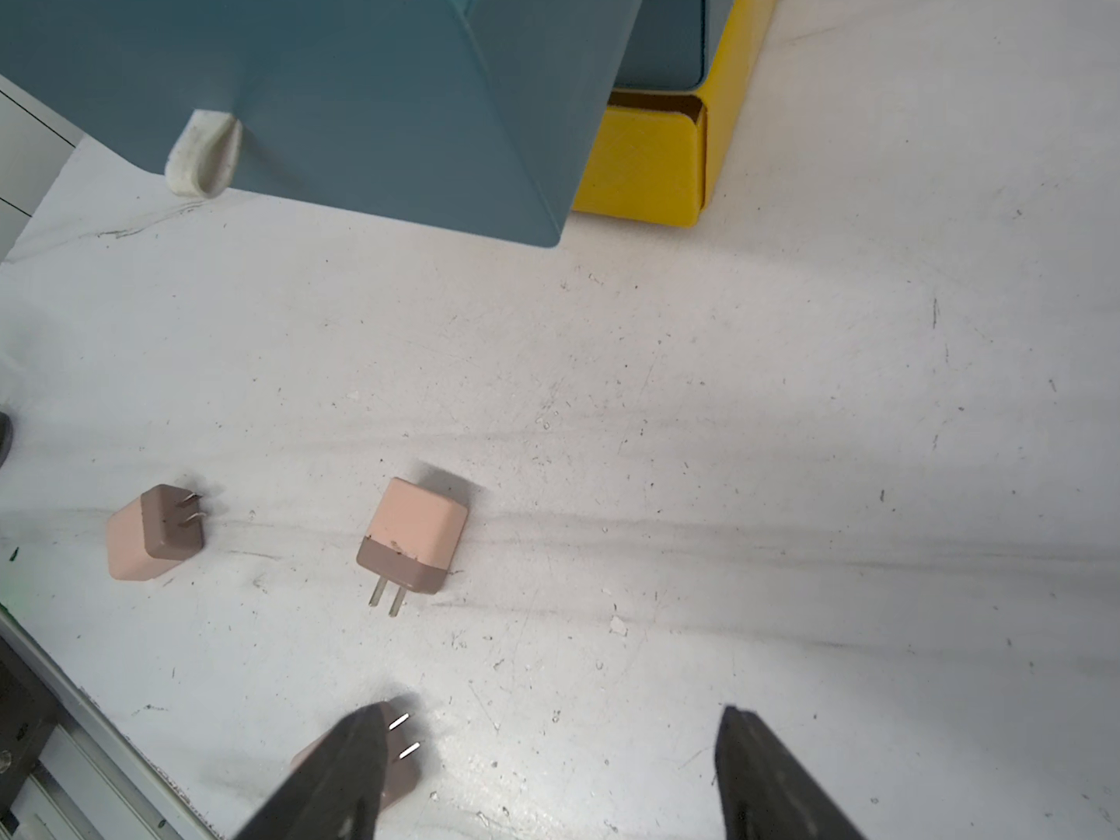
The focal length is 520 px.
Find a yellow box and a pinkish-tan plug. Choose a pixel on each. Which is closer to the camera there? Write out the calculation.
Yellow box: at (660, 146), depth ≈ 24.5 cm
Pinkish-tan plug: at (152, 535), depth ≈ 30.8 cm
Depths: 24.5 < 30.8
Answer: yellow box
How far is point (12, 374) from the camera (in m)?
0.431
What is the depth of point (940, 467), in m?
0.228
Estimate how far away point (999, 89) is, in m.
0.267
